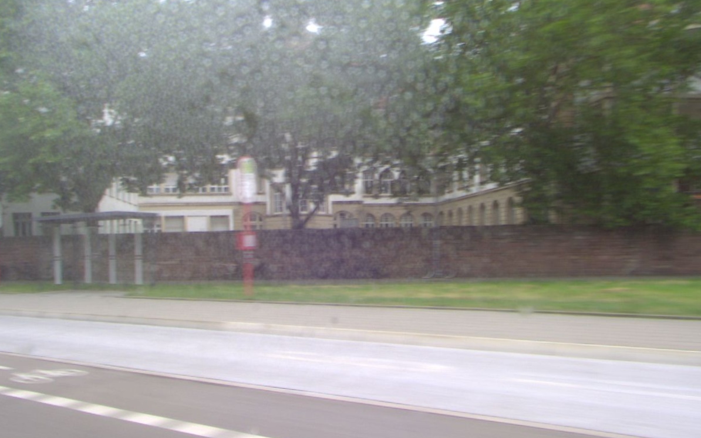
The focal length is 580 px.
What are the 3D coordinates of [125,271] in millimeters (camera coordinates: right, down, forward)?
(-11150, 2509, 27874)

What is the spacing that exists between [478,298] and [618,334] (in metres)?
4.84

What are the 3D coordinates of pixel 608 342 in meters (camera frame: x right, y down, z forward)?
(3.62, 1.68, 8.25)

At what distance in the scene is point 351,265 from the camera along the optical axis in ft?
88.0

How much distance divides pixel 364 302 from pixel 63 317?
24.1 feet

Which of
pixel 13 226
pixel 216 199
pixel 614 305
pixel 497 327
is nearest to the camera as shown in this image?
pixel 497 327

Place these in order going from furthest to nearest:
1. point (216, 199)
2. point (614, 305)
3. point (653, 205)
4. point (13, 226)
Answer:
1. point (216, 199)
2. point (13, 226)
3. point (653, 205)
4. point (614, 305)

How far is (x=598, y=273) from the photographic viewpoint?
88.0ft

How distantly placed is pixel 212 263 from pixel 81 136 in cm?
791

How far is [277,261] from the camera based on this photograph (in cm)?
2699

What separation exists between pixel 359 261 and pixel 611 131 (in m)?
12.3

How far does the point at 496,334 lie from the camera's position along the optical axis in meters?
9.14

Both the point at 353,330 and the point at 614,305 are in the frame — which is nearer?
the point at 353,330

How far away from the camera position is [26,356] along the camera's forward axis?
9089 mm

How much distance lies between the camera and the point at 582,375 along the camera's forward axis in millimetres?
7121

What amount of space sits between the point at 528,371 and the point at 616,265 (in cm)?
2184

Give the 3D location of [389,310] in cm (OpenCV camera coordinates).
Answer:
(83, 189, 1226)

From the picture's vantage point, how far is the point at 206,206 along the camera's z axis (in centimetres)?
5789

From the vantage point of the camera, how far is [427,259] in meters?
26.6

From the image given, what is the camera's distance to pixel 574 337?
8644 millimetres

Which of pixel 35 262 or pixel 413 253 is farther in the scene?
pixel 35 262

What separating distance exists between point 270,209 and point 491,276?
110ft

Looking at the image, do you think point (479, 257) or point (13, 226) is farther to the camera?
point (13, 226)
